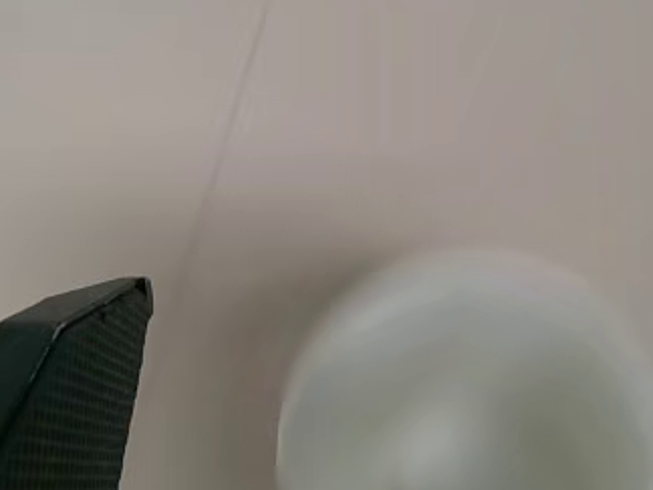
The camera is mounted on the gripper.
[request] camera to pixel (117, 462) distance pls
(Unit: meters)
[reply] 0.091 m.
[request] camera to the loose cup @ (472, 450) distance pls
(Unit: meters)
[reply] 0.228 m.
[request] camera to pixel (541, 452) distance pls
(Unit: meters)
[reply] 0.222 m.
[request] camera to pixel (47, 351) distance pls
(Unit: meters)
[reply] 0.073 m.
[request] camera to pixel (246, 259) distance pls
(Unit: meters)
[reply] 0.280 m.
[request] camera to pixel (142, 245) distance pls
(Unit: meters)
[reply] 0.296 m.
